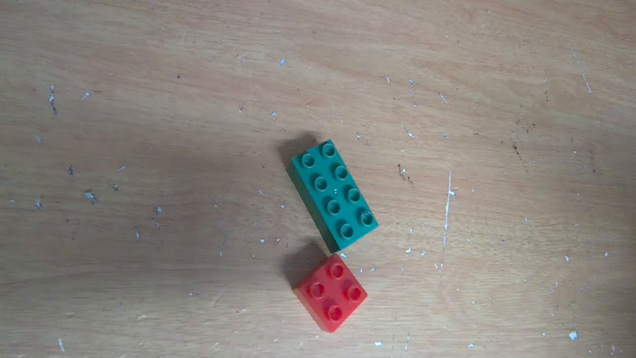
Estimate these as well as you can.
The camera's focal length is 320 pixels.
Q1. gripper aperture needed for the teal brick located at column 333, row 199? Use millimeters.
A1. 36

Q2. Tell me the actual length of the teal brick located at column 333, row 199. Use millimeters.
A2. 63

